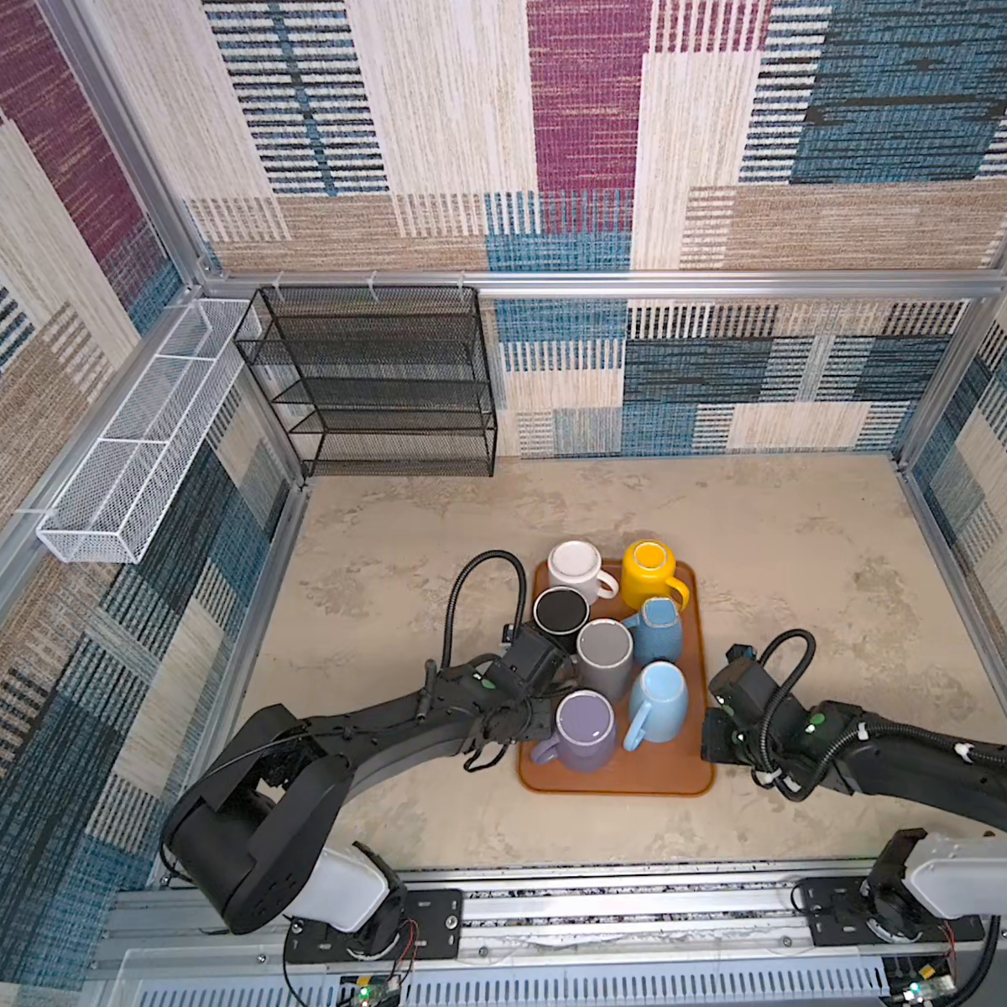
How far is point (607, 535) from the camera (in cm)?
112.7
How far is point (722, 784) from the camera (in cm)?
85.4
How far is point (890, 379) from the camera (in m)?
1.14
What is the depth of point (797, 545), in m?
1.12
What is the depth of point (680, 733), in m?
0.88
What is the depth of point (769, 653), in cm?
80.4
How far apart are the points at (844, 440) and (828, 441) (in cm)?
2.9
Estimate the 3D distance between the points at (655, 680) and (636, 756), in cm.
12.6
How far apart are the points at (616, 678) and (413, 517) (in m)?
0.50
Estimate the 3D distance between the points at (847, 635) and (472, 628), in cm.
58.8
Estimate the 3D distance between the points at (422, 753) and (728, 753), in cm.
39.6
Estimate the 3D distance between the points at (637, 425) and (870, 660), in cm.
57.4
